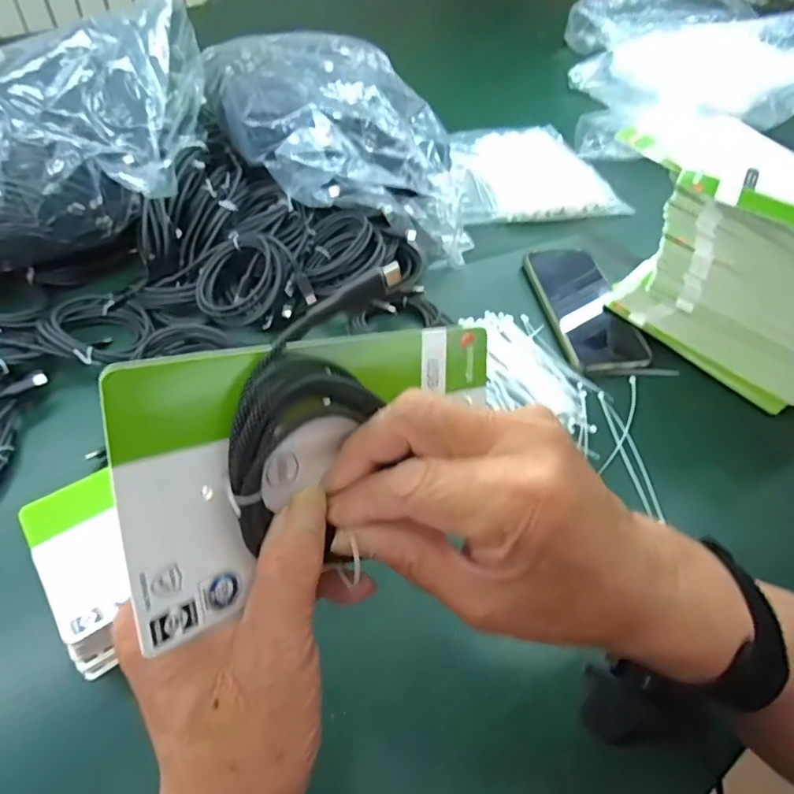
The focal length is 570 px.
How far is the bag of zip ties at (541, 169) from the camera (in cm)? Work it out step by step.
Endpoints: (463, 220), (633, 209)
Actual span ~ 21.1 cm
Apparent span = sqrt((633 - 463)**2 + (220 - 209)**2) = 170 px
Distance = focal length * actual span / apparent span = 570 * 21.1 / 170 = 70.7 cm
